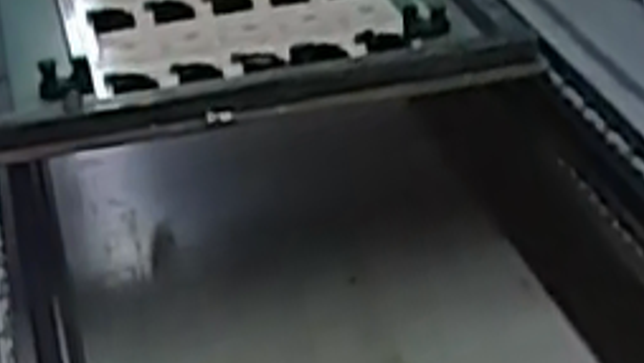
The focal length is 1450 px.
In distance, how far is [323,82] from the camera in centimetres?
53.4

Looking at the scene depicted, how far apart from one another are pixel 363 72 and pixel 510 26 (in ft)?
0.23

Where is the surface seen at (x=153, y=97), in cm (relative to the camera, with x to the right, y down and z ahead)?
(-6.0, -3.0, 51.9)

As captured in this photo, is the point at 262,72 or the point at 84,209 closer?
the point at 262,72

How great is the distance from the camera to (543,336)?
577 millimetres

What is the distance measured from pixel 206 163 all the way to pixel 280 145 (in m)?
0.03

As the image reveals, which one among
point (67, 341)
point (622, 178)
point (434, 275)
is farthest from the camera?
point (434, 275)

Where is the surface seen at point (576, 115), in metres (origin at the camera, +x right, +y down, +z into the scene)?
(0.092, -0.024, 0.522)

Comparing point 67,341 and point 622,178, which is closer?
point 622,178

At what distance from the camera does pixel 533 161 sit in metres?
0.58

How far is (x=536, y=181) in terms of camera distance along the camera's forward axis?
58.5cm

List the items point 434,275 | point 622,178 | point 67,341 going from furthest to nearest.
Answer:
point 434,275, point 67,341, point 622,178

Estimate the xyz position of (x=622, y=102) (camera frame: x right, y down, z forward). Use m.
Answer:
(0.103, -0.027, 0.495)

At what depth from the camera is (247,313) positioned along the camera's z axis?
2.277 feet

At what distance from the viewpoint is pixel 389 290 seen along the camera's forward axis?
655 millimetres

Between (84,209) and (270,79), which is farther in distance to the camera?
(84,209)

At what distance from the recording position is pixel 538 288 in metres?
0.62

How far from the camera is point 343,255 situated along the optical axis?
67.8 cm

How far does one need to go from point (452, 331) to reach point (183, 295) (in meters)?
0.15

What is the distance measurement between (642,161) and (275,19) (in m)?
0.19

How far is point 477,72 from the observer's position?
1.775 ft

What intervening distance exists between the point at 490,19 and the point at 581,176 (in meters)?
0.08

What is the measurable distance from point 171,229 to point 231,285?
0.04m
